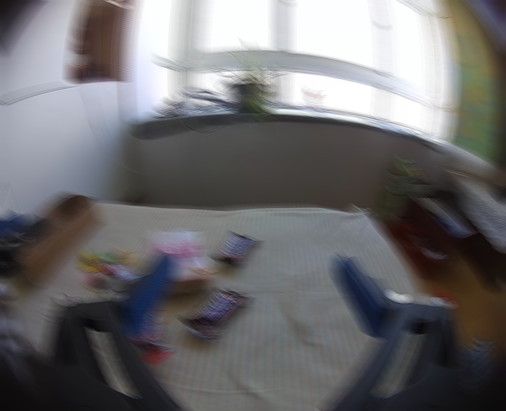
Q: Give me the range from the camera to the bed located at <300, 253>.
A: about 30.8 cm
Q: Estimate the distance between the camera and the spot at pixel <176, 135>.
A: about 67.8 cm
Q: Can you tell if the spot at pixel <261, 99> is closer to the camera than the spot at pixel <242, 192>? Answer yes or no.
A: yes
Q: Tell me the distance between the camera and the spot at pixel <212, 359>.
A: about 15.4 cm
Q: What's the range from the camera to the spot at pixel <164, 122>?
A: about 65.7 cm
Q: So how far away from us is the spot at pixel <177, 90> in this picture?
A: about 118.8 cm
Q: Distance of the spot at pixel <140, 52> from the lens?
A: about 59.0 cm
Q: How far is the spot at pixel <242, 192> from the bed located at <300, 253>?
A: about 49.3 cm
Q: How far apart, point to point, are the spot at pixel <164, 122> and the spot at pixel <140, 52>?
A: about 42.2 cm
